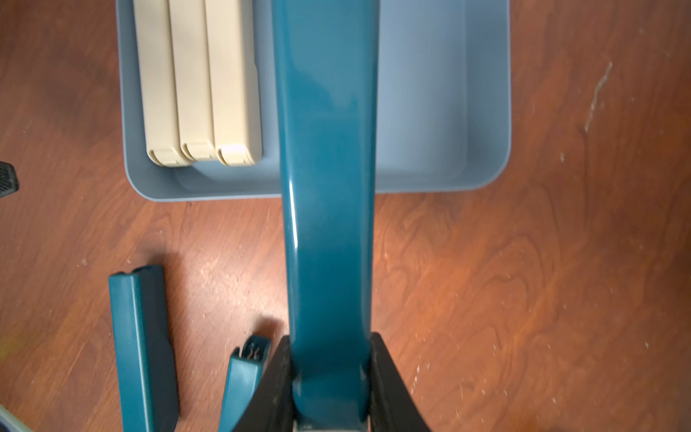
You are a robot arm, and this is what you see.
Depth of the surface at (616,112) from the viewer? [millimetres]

197 mm

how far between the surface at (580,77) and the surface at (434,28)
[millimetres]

126 mm

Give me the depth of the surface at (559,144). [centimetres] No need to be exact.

20 cm

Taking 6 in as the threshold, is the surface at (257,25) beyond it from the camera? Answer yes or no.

yes

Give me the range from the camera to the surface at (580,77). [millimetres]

197 mm

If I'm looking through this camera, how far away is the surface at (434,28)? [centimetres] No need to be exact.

20 cm

